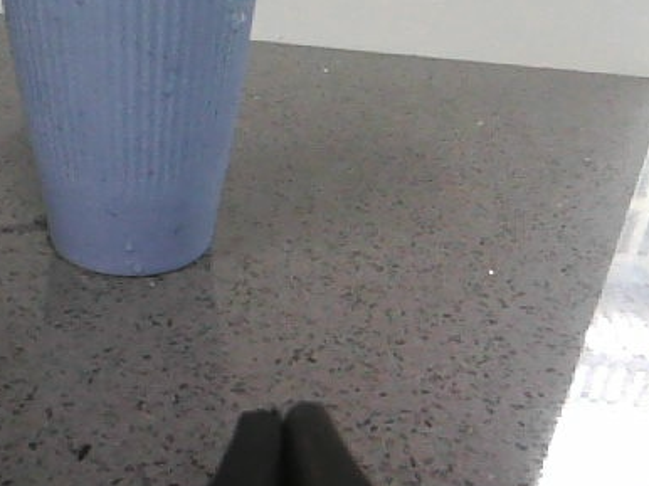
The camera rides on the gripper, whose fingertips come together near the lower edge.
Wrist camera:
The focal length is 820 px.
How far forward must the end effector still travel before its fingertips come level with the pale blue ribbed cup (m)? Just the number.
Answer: 0.136
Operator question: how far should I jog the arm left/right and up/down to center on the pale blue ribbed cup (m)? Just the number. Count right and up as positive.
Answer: [-0.044, 0.033]
